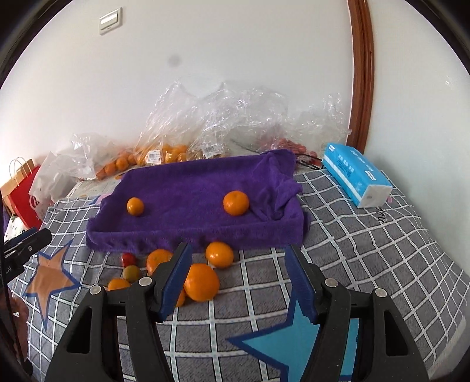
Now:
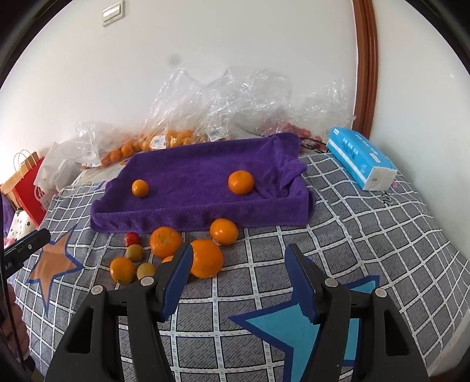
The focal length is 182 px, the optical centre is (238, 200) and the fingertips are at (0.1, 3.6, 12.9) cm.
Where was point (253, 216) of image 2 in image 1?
[248, 239]
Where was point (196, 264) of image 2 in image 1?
[192, 287]
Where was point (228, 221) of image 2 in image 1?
[223, 244]
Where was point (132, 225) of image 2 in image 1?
[128, 245]
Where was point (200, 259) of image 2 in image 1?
[197, 282]
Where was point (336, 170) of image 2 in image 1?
[331, 188]
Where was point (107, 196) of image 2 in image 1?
[102, 214]
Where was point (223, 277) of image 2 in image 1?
[220, 300]
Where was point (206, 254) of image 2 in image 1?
[202, 276]
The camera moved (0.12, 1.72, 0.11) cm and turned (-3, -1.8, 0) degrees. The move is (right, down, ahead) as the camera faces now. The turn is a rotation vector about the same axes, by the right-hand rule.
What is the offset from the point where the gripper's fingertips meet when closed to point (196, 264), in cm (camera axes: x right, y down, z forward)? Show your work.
Same point in image 1: (192, 287)
Lens distortion: too large to triangulate
Depth by eye ≈ 16.7 cm
Right of the camera ≈ -4.2 cm
Down from the camera ≈ 6.3 cm
Offset = (right, down, depth) − fingertips = (-4.2, 6.3, 16.7) − (0.1, 3.6, 12.9) = (-4.3, 2.7, 3.8) cm
Between the fingers? no
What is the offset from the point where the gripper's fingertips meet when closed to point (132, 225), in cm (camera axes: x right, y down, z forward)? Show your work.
Same point in image 1: (128, 245)
Lens distortion: too large to triangulate
Depth by eye ≈ 22.5 cm
Right of the camera ≈ -15.1 cm
Down from the camera ≈ 3.6 cm
Offset = (right, down, depth) − fingertips = (-15.1, 3.6, 22.5) − (0.1, 3.6, 12.9) = (-15.2, 0.0, 9.6) cm
Between the fingers? no
